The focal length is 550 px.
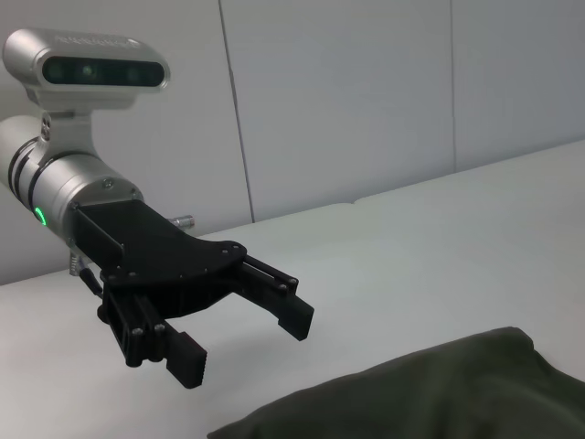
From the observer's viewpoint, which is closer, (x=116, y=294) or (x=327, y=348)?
(x=116, y=294)

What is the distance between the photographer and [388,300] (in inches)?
21.64

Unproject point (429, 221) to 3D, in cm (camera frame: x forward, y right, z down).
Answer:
(76.1, 18.0, 0.1)

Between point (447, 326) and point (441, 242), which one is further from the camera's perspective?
point (441, 242)

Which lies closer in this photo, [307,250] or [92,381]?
[92,381]

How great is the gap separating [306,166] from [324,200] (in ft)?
0.220

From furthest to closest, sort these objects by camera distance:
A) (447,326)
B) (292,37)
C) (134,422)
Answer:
(292,37) → (447,326) → (134,422)

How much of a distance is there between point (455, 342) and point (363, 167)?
0.506 m

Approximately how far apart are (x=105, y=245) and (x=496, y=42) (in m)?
0.818

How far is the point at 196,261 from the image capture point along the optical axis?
337 mm

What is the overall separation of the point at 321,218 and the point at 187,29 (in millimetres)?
325

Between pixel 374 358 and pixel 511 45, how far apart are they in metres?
0.720

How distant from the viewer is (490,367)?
42.3 cm

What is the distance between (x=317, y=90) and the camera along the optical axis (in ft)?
2.822

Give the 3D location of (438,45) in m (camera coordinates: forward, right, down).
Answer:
(0.909, 0.229, -0.286)

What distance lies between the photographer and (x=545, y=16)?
3.163 ft

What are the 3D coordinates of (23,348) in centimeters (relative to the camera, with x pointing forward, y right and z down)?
(55.1, -27.0, 12.6)

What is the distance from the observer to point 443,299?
53.8 cm

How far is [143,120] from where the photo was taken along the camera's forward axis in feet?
2.551

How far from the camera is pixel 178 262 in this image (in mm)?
330

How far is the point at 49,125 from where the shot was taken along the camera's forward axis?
0.379m

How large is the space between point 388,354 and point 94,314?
0.334m

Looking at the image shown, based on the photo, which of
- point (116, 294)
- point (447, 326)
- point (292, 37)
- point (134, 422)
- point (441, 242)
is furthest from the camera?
point (292, 37)
